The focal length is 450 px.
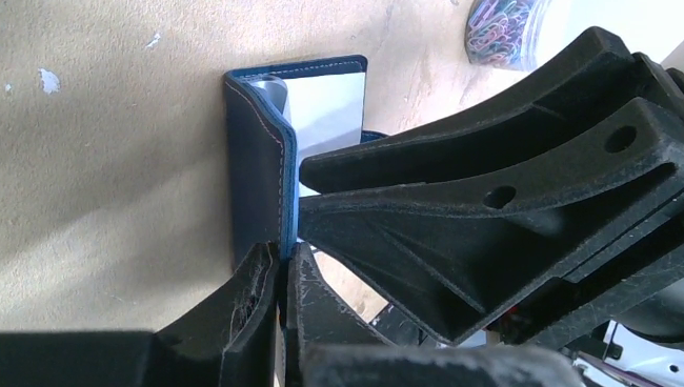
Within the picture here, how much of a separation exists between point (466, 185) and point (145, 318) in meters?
0.136

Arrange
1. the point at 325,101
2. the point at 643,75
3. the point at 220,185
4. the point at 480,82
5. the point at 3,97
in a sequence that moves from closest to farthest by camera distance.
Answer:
1. the point at 3,97
2. the point at 643,75
3. the point at 220,185
4. the point at 325,101
5. the point at 480,82

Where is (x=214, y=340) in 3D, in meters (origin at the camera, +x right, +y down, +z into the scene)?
(-0.021, 0.023, 0.071)

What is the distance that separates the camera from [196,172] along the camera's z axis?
7.05 inches

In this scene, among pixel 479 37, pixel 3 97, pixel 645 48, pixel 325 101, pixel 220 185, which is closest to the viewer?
pixel 3 97

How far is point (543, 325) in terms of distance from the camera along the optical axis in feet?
0.500

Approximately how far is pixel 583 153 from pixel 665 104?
27 millimetres

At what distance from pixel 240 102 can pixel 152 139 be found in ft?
0.114

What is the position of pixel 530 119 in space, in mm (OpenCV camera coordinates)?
(63, -25, 156)

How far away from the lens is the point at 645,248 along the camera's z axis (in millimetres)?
126

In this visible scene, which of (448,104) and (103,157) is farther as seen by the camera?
(448,104)

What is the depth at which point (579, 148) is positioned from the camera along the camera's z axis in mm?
123

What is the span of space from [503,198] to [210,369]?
11.0 centimetres

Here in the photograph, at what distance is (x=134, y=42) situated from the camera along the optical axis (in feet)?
0.464

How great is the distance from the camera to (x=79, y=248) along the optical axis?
148 mm

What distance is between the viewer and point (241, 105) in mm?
164

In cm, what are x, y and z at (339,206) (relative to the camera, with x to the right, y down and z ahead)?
(-0.1, 0.4, 15.6)

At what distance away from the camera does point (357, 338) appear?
7.7 cm

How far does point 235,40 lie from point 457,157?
97mm

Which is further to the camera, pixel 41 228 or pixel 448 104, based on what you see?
pixel 448 104

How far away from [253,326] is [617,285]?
105 millimetres

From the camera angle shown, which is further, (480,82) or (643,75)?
(480,82)

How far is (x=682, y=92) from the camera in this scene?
0.140 m
